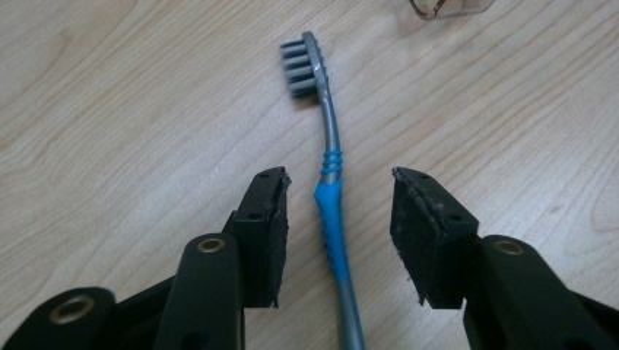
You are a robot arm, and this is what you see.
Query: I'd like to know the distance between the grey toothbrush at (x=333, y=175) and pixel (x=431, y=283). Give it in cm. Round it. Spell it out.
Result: Six centimetres
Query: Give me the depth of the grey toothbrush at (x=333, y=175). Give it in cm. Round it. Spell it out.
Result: Thirteen centimetres
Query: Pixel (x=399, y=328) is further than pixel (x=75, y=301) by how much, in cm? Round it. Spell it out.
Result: Seven centimetres
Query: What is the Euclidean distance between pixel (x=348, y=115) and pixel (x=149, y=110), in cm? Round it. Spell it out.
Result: Nine centimetres
